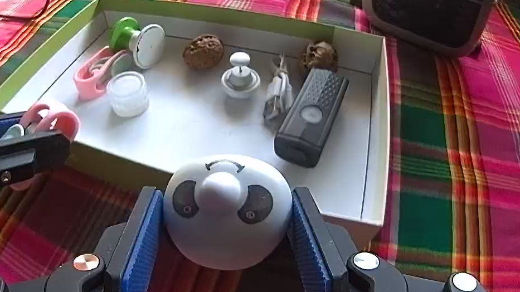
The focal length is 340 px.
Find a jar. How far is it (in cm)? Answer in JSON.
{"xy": [128, 95], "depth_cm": 21.7}
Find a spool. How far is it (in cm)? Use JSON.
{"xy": [135, 37], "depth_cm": 24.6}
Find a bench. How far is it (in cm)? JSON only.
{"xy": [503, 170], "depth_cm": 17.8}
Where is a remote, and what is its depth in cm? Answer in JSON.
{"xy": [311, 117], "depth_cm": 18.9}
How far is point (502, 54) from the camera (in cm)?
27.0
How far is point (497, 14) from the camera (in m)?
0.33
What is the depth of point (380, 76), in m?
0.21
